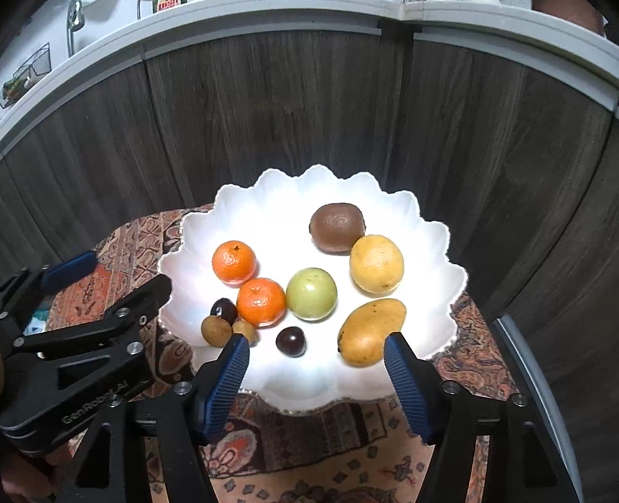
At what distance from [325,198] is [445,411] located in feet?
0.934

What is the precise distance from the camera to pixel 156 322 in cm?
24.0

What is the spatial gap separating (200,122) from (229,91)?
0.072 m

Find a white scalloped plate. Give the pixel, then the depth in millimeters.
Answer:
(415, 216), 265 millimeters

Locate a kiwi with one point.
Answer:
(337, 227)

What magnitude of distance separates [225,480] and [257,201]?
301 mm

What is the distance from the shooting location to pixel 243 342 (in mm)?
109

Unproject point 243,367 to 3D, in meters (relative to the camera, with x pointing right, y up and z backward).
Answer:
(-0.031, -0.052, -0.105)

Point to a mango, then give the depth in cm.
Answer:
[370,330], 18.0 cm

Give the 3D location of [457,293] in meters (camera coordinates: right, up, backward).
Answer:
(0.124, -0.034, -0.185)

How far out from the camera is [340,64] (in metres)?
0.352

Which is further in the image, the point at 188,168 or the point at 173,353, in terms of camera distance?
the point at 188,168

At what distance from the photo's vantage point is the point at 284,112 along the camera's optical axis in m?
0.395

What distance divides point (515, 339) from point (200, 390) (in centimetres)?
39.5

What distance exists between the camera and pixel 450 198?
357 mm

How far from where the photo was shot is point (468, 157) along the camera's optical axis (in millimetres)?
294

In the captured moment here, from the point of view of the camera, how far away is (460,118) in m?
0.284

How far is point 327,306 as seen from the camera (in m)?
0.217

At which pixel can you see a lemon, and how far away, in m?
(377, 264), 0.225 m

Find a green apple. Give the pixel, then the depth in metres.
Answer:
[312, 293], 0.214 metres

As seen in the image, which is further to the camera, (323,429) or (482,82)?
(482,82)
